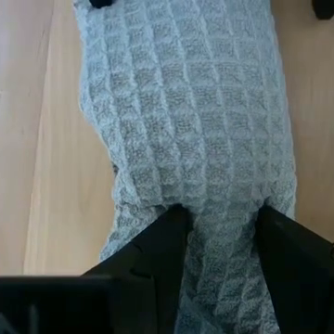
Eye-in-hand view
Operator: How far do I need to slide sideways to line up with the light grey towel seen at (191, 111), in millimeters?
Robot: 12 mm left
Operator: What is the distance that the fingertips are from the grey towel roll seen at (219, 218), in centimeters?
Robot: around 1.6 cm
